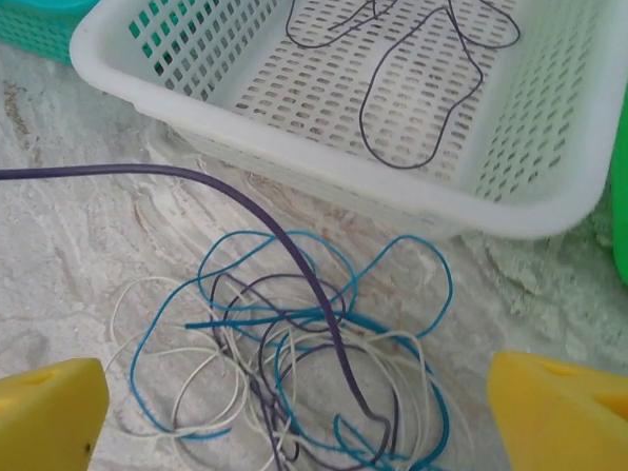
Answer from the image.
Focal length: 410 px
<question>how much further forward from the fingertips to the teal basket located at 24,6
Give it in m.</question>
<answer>0.200 m forward.</answer>
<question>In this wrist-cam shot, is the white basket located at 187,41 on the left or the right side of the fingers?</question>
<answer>Left.</answer>
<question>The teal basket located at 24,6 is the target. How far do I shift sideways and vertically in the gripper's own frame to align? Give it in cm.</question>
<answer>To center the teal basket located at 24,6 on the tool axis, the gripper moves 15.7 cm left and 8.2 cm up.</answer>
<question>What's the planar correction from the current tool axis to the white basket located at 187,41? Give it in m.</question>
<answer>It's 0.072 m left and 0.062 m up in the gripper's frame.</answer>
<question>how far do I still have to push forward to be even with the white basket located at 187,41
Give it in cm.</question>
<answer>The white basket located at 187,41: 23.7 cm.</answer>
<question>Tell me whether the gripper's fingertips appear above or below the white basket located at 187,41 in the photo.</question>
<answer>The gripper's fingertips appear below the white basket located at 187,41 in the photo.</answer>
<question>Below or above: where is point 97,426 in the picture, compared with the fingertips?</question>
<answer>In the picture, point 97,426 is below the fingertips.</answer>
